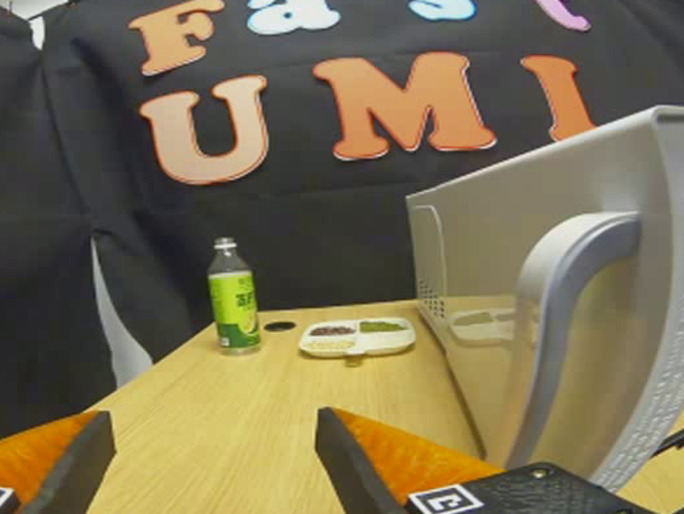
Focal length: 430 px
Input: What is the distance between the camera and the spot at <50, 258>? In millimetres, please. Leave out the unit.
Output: 774
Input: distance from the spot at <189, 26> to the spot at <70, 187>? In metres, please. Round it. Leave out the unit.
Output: 0.58
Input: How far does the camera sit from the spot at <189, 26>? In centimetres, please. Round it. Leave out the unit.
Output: 88
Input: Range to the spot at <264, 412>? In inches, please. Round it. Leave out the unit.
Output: 15
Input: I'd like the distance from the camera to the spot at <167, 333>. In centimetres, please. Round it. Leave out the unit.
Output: 98
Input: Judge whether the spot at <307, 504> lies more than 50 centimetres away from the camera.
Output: No
